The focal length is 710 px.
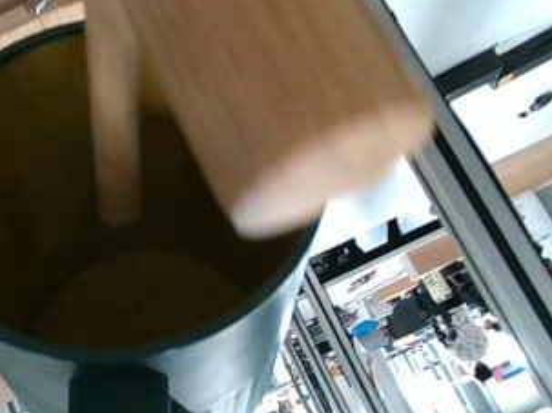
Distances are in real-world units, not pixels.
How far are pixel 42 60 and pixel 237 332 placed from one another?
7.5 cm

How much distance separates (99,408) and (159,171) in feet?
0.272

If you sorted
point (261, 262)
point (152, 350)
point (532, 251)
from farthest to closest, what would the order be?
point (532, 251), point (261, 262), point (152, 350)

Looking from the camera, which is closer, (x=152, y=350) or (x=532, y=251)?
(x=152, y=350)

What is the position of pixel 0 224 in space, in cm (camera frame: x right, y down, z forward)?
(-6.7, 0.4, 16.6)

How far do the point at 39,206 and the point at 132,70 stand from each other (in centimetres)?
6.7

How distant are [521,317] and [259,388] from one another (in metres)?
0.417

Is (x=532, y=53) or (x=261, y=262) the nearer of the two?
(x=261, y=262)

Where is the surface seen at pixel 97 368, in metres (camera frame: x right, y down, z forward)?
(-0.030, 0.027, 0.114)

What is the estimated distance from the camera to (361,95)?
70mm

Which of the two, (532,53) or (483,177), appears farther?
(532,53)

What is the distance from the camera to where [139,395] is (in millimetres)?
118

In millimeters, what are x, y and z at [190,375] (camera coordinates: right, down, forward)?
(-16, 31, 128)

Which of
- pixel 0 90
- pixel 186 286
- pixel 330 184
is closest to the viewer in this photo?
pixel 330 184

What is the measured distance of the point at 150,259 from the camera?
0.220 m

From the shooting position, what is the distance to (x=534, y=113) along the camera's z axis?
1.495 meters

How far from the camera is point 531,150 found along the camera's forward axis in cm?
176.5

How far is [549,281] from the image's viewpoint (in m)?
0.545

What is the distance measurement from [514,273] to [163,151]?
1.393ft

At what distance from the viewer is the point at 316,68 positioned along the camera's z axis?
71mm

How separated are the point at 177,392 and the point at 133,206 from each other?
0.238 ft

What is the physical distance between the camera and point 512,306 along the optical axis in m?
0.542

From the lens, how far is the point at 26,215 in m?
0.175
